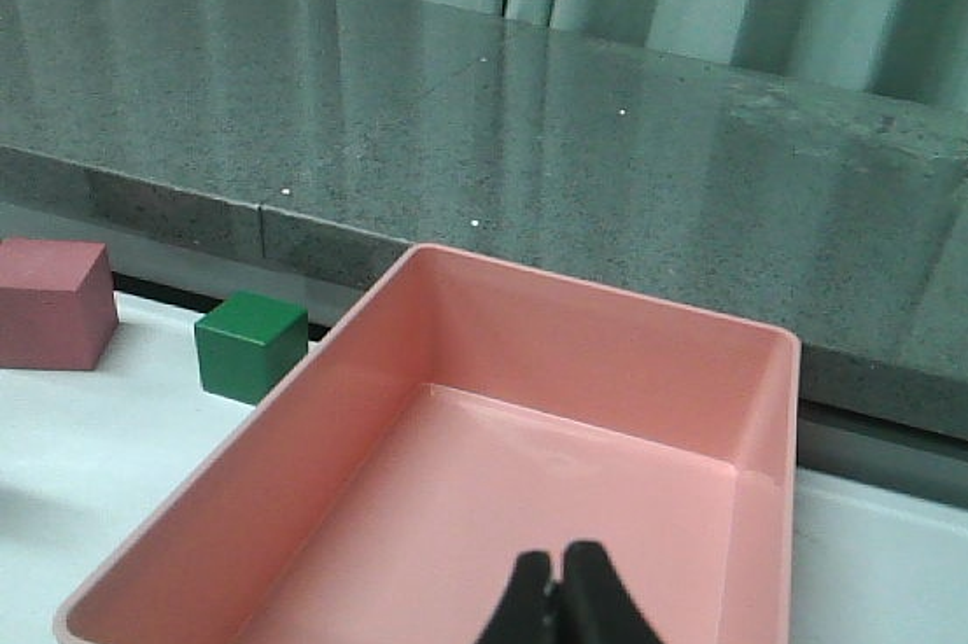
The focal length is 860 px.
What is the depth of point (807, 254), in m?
0.624
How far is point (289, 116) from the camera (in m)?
0.695
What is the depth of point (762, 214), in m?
0.676
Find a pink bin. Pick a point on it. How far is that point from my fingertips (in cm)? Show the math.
Where the fingertips would meet: pixel (576, 613), depth: about 11.7 cm
Pink bin: pixel (492, 410), depth: about 56.5 cm
Forward = object depth - fingertip depth = 56.5 - 11.7 = 44.8 cm
Right of the fingertips: about -4.4 cm
Down from the fingertips: about -1.0 cm
Straight-line distance = sqrt(forward^2 + right^2 + down^2) = sqrt(44.8^2 + (-4.4)^2 + (-1.0)^2) = 45.0 cm
